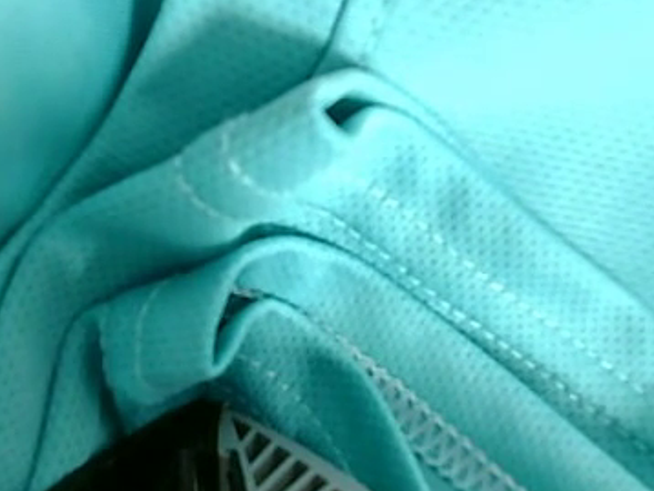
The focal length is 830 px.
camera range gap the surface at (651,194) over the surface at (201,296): 20 mm
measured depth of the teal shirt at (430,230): 123 mm
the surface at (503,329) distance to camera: 129 mm
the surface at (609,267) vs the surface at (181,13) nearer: the surface at (181,13)
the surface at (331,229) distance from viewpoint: 120 mm
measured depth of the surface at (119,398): 117 mm
